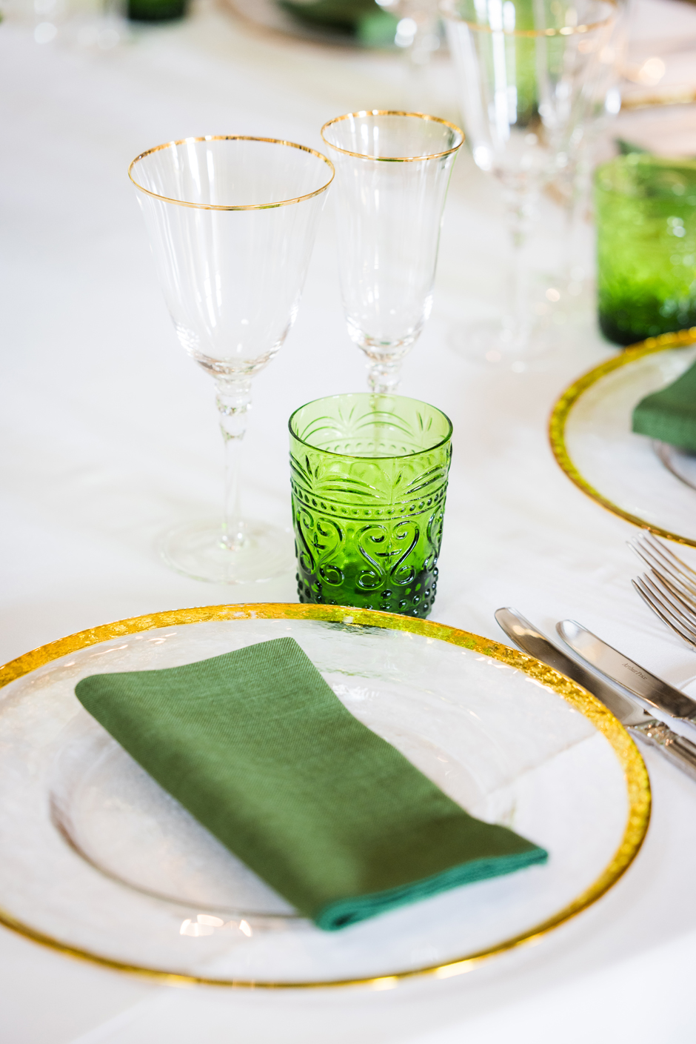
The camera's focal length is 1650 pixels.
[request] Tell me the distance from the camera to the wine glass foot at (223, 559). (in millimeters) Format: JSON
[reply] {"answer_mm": 899}
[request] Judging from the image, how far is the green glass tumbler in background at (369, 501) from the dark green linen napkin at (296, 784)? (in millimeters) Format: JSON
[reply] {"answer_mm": 168}
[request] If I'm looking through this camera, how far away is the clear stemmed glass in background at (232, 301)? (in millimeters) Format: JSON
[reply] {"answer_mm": 829}
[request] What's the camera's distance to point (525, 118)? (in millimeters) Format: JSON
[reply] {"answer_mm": 1148}
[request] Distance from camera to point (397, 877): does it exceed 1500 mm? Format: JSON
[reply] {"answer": false}
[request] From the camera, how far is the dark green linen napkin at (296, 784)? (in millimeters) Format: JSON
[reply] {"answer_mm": 693}
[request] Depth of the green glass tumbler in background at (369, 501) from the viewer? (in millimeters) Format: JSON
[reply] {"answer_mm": 805}
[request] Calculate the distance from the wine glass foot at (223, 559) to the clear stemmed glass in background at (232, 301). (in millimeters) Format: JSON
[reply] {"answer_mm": 149}
